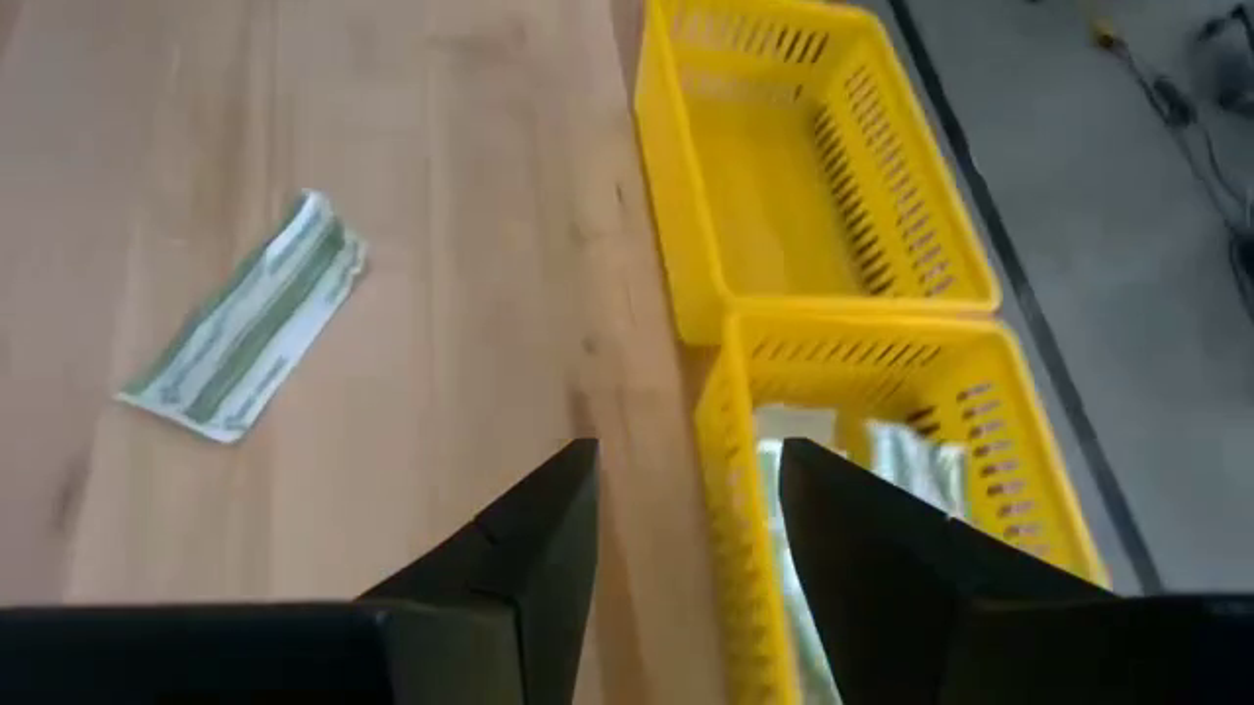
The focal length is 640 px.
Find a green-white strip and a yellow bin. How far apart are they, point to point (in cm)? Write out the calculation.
Green-white strip: at (216, 375), depth ≈ 19.0 cm
Yellow bin: at (808, 204), depth ≈ 29.8 cm
Gap across the image ≈ 22.1 cm
Depth gap = 29.8 - 19.0 = 10.8 cm
Straight-line distance = √(gap across the image² + depth gap²) = √(22.1² + 10.8²) = 24.6 cm
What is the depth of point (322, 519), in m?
0.183
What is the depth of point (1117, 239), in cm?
189.7
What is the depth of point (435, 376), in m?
0.212
